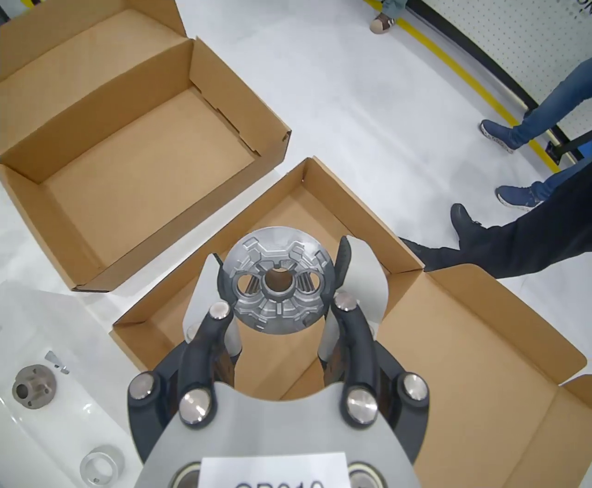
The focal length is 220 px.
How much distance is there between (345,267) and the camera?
10.1 centimetres

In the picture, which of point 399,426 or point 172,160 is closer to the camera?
point 399,426

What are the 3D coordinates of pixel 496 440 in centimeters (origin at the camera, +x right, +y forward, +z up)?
(22.7, 21.4, -21.4)

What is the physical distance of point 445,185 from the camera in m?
1.130

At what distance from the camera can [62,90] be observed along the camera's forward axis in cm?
29.4

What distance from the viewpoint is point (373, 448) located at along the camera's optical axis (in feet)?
0.163

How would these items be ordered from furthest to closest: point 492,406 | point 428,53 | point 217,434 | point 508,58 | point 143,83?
point 428,53, point 508,58, point 143,83, point 492,406, point 217,434

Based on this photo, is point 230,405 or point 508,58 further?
point 508,58

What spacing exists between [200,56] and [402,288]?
17.68 inches

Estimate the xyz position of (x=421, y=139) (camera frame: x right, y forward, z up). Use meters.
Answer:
(0.728, 1.167, 0.570)

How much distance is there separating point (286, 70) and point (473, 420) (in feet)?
4.702

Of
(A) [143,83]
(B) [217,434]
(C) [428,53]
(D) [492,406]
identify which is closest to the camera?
(B) [217,434]

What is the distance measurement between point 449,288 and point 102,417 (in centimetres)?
47.4

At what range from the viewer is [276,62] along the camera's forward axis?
3.641ft

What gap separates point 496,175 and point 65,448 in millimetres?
1870

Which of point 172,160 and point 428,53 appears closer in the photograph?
point 172,160

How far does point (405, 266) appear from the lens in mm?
312

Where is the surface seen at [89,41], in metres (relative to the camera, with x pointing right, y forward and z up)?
(-0.335, 0.326, 0.342)

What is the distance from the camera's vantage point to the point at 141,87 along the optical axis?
0.304 metres

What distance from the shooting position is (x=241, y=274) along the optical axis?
4.31 inches

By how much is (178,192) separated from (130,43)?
25.0 centimetres

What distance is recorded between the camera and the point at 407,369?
0.828ft

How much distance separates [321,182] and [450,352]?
272 millimetres
